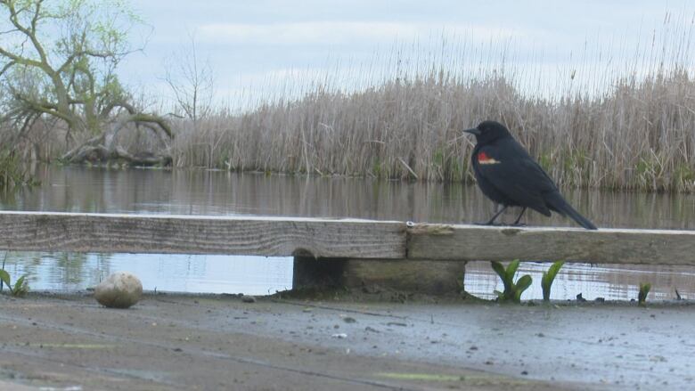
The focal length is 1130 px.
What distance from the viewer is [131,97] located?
32812mm

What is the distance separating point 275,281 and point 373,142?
46.6ft

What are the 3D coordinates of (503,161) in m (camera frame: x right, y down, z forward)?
(0.91, -0.20, 6.57)

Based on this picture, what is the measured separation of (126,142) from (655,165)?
17.2 meters

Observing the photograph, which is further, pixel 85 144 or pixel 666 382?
pixel 85 144

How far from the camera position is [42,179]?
1844 cm

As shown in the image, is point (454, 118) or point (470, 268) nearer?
point (470, 268)

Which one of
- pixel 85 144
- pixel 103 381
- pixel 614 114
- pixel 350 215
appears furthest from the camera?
pixel 85 144

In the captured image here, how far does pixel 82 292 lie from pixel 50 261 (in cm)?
178

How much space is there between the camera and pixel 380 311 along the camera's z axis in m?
4.98

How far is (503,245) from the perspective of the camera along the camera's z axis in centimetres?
560

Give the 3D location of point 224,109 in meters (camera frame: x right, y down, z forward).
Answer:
(-2.82, -1.96, 25.83)

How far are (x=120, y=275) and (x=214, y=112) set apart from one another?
71.0 ft

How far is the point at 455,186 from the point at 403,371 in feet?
50.4

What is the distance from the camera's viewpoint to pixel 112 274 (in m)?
4.82

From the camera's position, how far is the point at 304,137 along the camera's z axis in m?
21.8

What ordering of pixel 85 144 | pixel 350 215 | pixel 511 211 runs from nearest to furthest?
pixel 350 215 < pixel 511 211 < pixel 85 144

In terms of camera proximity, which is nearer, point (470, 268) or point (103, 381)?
point (103, 381)

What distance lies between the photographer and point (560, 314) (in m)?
5.07

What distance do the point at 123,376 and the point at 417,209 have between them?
9.17m

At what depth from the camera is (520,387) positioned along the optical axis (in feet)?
10.9

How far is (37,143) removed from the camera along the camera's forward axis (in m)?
29.8

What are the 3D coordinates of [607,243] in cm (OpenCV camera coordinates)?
(131, 24, 570)
